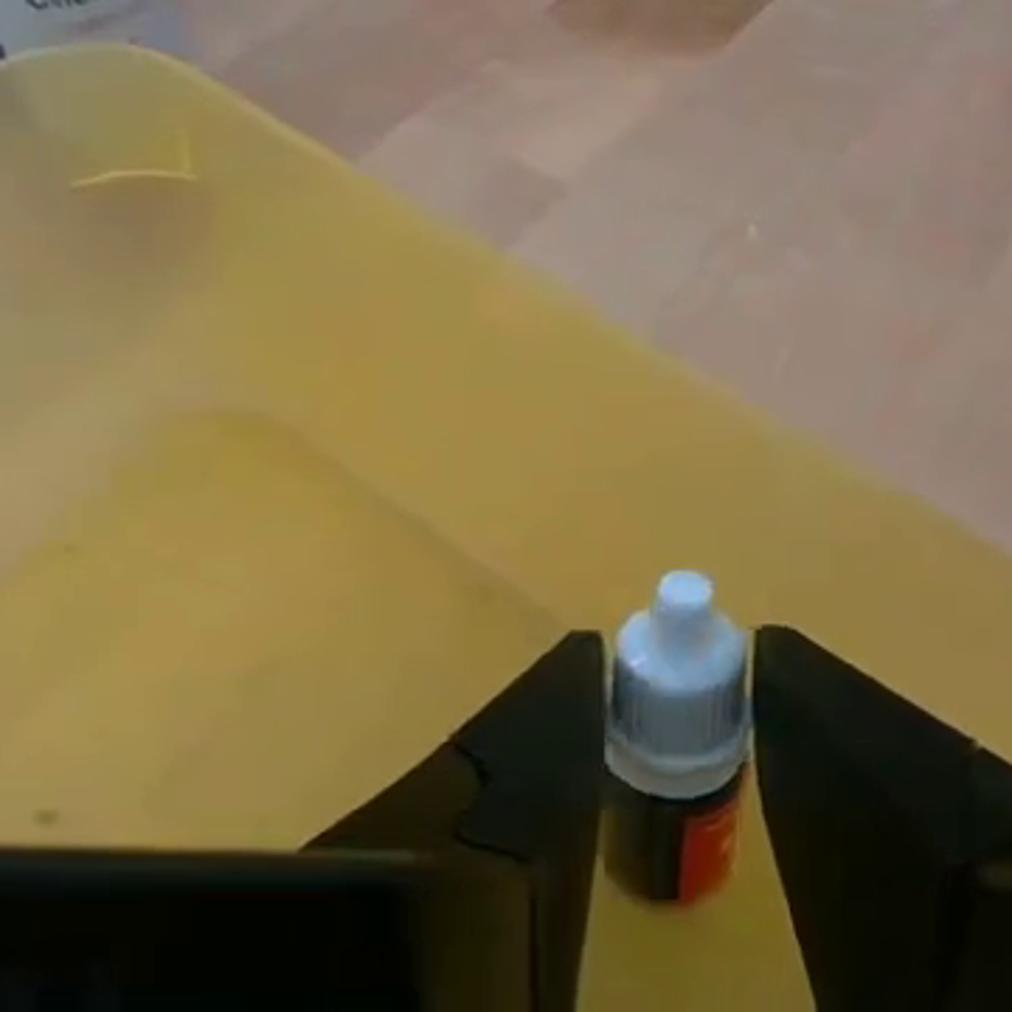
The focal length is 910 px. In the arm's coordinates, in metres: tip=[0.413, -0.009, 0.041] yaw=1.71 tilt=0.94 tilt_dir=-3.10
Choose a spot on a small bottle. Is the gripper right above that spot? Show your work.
Small bottle: pixel (664, 766)
Going straight down, the gripper lands at: (651, 674)
Offset right in the picture ≈ -0.001 m
Offset up in the picture ≈ -0.013 m
Picture right, in the arm's axes = (cos(yaw), sin(yaw)) = (cos(1.71), sin(1.71)) = (-0.139, 0.990)
Picture up, in the arm's axes = (-sin(yaw), cos(yaw)) = (-0.990, -0.139)
Move = offset right * picture right + offset up * picture up = -0.001 * (-0.139, 0.990) + (-0.013) * (-0.990, -0.139) = (0.013, 0.001) m
Goal = tip + move = (0.413, -0.009) + (0.013, 0.001) = (0.426, -0.008) m
Length of the move = sqrt(0.013^2 + 0.001^2) = 0.013 m
Lined up (within 0.02 m)? 0.013 < 0.02, so yes
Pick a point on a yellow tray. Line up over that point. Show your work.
Yellow tray: pixel (82, 563)
Going straight down, the gripper lands at: (651, 674)
Offset right in the picture ≈ -0.090 m
Offset up in the picture ≈ 0.035 m
Picture right, in the arm's axes = (cos(yaw), sin(yaw)) = (cos(1.71), sin(1.71)) = (-0.139, 0.990)
Picture up, in the arm's axes = (-sin(yaw), cos(yaw)) = (-0.990, -0.139)
Move = offset right * picture right + offset up * picture up = -0.090 * (-0.139, 0.990) + 0.035 * (-0.990, -0.139) = (-0.022, -0.094) m
Goal = tip + move = (0.413, -0.009) + (-0.022, -0.094) = (0.391, -0.103) m
Length of the move = sqrt((-0.022)^2 + (-0.094)^2) = 0.097 m
Lined up before moving (within 0.02 m)? 0.097 >= 0.02, so no
